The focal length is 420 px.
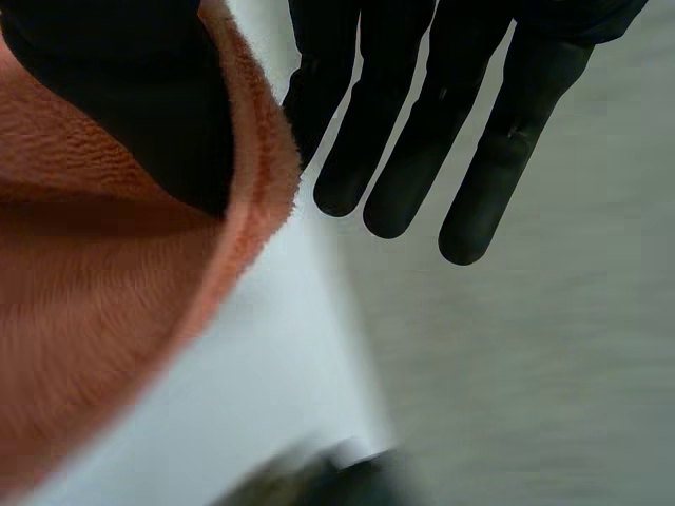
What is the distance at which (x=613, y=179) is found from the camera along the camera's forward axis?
1.480ft

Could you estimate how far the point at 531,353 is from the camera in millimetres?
513

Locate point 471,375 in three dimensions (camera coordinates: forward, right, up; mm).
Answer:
(548, 183, -167)

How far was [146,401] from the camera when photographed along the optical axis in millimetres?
314

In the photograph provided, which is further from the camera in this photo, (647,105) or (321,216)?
(321,216)

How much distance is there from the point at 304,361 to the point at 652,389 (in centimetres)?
39.5

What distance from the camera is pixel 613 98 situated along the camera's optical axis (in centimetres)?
44.3

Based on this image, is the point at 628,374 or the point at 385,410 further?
the point at 385,410

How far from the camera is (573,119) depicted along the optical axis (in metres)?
0.46

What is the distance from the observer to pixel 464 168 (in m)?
0.52

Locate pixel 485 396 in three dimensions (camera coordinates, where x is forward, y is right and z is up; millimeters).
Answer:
(543, 199, -194)

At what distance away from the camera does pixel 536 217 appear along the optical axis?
1.613 feet

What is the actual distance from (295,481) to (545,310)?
348mm

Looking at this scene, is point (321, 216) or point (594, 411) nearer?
point (594, 411)

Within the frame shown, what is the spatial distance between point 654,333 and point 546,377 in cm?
12.5

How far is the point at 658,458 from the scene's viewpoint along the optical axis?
0.46 metres

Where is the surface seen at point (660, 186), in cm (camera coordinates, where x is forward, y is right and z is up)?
(43.3, 34.4, 6.7)

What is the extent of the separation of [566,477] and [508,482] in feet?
0.23

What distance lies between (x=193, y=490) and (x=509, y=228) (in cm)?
43.1

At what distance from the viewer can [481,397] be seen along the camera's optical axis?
0.55 metres

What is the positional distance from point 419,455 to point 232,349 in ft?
1.17
